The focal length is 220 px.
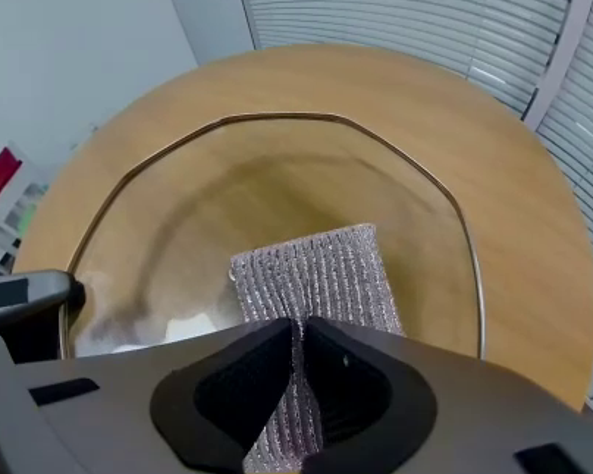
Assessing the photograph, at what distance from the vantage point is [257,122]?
0.993 feet

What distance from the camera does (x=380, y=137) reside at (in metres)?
0.252

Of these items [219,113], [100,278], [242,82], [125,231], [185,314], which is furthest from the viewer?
[242,82]

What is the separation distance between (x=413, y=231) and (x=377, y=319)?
0.103 metres

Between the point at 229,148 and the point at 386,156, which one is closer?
the point at 386,156

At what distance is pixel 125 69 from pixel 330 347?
2200 mm

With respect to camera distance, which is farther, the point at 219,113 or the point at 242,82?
the point at 242,82

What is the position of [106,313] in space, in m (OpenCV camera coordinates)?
(-0.202, 0.086, 0.192)

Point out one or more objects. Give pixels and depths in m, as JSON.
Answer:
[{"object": "sponge", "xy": [313, 281], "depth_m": 0.128}, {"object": "lid", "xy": [187, 222], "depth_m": 0.232}]

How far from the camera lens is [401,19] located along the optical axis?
33.6 cm

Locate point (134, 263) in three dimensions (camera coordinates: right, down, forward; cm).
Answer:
(-17.9, 3.3, 21.6)

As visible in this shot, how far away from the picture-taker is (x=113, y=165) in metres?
0.318

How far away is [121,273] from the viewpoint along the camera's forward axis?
0.212 m

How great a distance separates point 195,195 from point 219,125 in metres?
0.144

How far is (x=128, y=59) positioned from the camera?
3.764 ft

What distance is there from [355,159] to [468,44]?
402 mm

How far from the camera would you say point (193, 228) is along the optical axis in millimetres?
227

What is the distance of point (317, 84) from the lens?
338 millimetres
